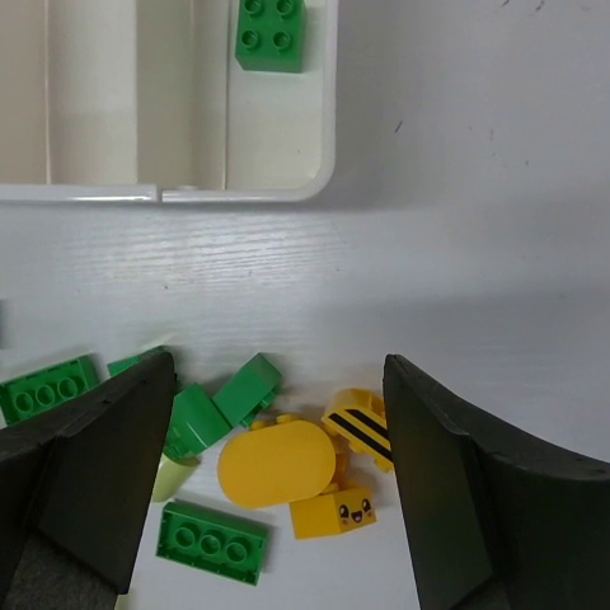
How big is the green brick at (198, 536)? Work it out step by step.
True span ≈ 6.5 cm
Endpoints: (161, 526), (263, 556)
Span in the image = √((263 − 161)² + (556 − 526)²) = 106 px
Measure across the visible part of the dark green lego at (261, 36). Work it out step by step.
True span ≈ 3.3 cm
Endpoints: (237, 36), (304, 36)
Span in the image = 304 − 237 = 67 px
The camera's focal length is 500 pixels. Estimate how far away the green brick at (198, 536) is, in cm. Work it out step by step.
Distance from the camera = focal length × true span ÷ span in the image = 500 × 6.5 ÷ 106 = 30.7 cm
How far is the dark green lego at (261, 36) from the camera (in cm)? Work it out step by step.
Distance from the camera = focal length × true span ÷ span in the image = 500 × 3.3 ÷ 67 = 24.6 cm
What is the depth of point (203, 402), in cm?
25.7
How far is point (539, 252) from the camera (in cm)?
25.3
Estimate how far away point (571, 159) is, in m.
0.246
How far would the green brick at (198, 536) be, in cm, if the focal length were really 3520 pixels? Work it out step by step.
Distance from the camera = focal length × true span ÷ span in the image = 3520 × 6.5 ÷ 106 = 215.8 cm
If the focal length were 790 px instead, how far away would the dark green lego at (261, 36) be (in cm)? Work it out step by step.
Distance from the camera = focal length × true span ÷ span in the image = 790 × 3.3 ÷ 67 = 38.9 cm
